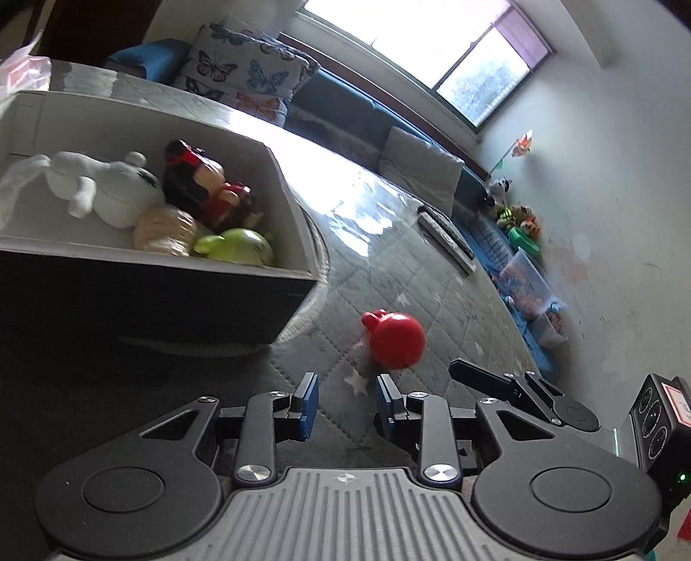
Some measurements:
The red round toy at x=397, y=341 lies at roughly 0.247 metres from the camera.
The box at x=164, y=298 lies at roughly 0.143 metres from the camera.
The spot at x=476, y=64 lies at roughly 2.052 metres from the camera.
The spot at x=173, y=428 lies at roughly 0.078 metres from the camera.
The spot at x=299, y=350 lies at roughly 0.233 metres from the camera.
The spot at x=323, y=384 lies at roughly 0.226 metres from the camera.
